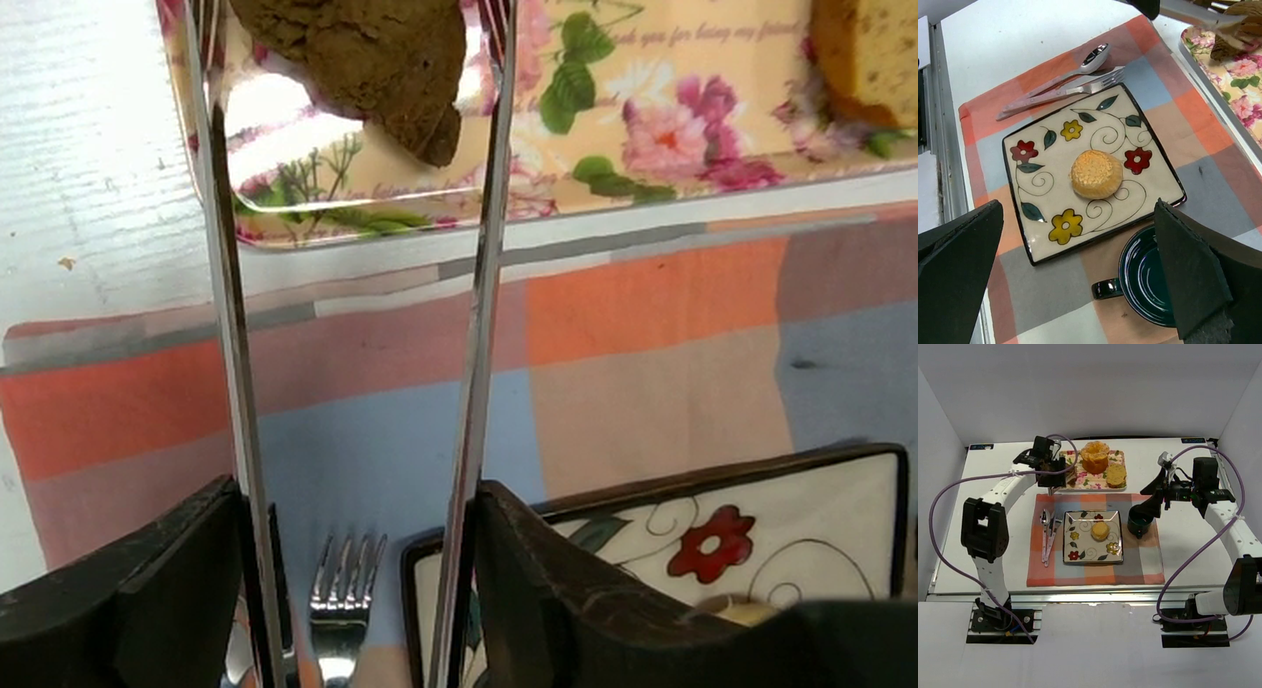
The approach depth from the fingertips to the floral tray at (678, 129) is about 15 centimetres.
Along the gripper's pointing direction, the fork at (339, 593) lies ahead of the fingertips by 3 centimetres.
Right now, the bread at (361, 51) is 12 centimetres from the gripper tips.
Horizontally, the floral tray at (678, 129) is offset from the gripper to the right.
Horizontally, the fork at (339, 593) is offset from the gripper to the left.
